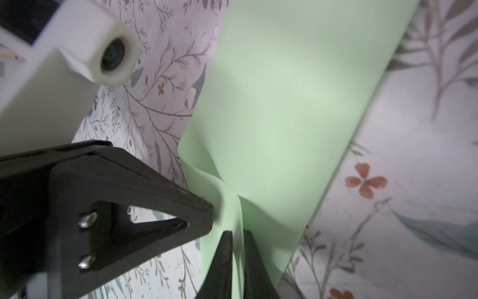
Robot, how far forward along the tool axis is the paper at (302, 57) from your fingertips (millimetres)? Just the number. 26
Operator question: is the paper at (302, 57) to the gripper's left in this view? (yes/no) No
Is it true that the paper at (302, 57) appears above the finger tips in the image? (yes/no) Yes
